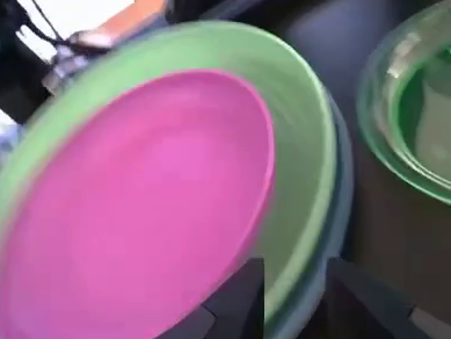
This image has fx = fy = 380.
Prompt: To push the green small plate near column 299, row 168 off the farther of the photo's left and right edges, which side of it do I poke, right or left?
Response: right

Prompt: Assuming x increases rightward, does the green small plate near column 299, row 168 have a larger x-coordinate than the image's centre pixel?
Response: yes

